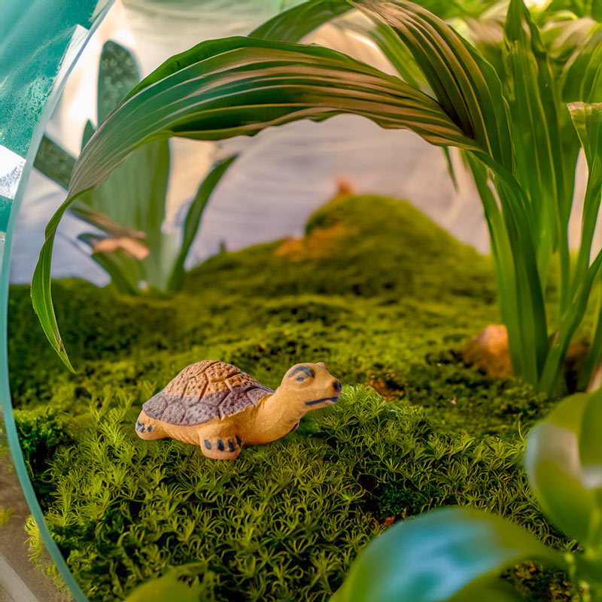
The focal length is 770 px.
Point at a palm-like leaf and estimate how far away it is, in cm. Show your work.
Position in the image: (239, 109)
Opposite edges: (74, 169), (405, 83)
Size in the image = sqrt((405 - 74)^2 + (169 - 83)^2) = 342 px
Real size: about 7.0 cm
Distance from the camera = focal length * real size / size in the image = 770 * 7.0 / 342 = 15.8 cm
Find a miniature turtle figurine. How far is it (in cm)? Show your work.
Position in the image: (233, 407)
Opposite edges: (137, 421), (340, 390)
Size in the image = sqrt((340 - 137)^2 + (421 - 390)^2) = 205 px
Real size: about 4.9 cm
Distance from the camera = focal length * real size / size in the image = 770 * 4.9 / 205 = 18.4 cm
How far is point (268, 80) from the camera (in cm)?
15.6
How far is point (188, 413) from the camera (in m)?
0.182
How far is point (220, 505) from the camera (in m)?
0.168
